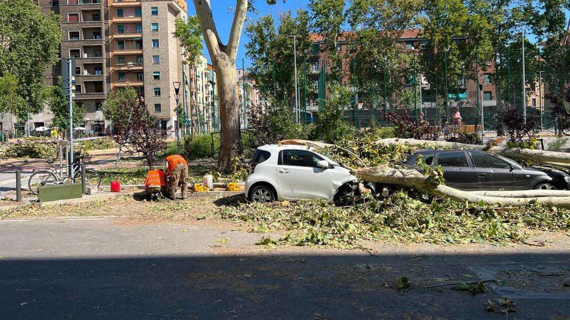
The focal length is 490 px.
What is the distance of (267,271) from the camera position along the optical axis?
22.0 feet

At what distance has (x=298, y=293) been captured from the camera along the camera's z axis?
575 centimetres

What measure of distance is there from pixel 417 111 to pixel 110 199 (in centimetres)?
1955

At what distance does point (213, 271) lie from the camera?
22.1 ft

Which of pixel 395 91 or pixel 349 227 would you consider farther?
pixel 395 91

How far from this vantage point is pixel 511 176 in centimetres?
1189

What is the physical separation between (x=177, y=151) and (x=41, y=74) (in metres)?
47.4

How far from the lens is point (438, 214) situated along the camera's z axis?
9.61 m

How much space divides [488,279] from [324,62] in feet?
84.3

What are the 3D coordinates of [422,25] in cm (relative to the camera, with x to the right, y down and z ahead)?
(1273, -1250, 4525)

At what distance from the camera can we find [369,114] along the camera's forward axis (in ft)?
91.4

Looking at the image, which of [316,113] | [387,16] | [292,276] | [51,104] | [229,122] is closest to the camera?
[292,276]

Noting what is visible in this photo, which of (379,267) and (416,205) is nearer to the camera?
(379,267)

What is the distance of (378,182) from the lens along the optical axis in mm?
11312

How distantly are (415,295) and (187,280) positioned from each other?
113 inches

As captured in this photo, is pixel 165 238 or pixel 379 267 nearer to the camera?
pixel 379 267

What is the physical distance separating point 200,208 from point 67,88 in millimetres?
6876

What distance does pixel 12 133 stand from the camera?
60219mm

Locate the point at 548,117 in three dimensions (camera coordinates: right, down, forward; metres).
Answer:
(15.30, -2.47, 28.31)

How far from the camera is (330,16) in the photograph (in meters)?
44.8

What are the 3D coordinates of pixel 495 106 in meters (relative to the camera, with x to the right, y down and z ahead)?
(12.67, -3.23, 29.28)

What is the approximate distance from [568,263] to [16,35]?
213ft

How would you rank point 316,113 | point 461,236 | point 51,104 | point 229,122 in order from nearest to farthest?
point 461,236 < point 229,122 < point 316,113 < point 51,104
